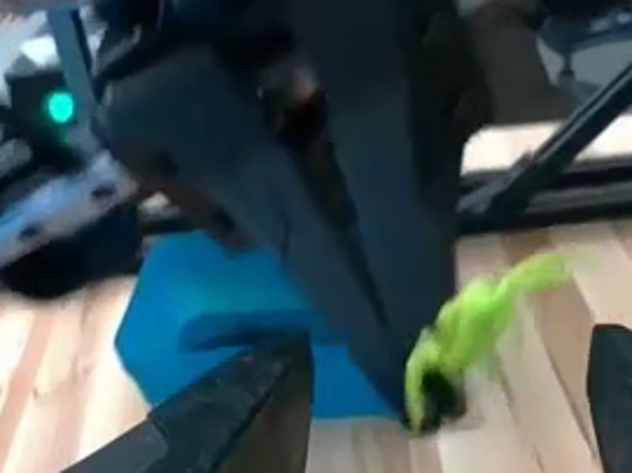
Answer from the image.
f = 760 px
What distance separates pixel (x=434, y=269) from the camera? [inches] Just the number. 5.0
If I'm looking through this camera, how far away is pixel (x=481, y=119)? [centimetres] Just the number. 16.6
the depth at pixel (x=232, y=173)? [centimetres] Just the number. 14.3
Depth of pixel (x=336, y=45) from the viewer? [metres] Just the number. 0.136
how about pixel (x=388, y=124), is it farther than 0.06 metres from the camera yes
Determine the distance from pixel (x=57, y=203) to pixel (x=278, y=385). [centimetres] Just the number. 10.8
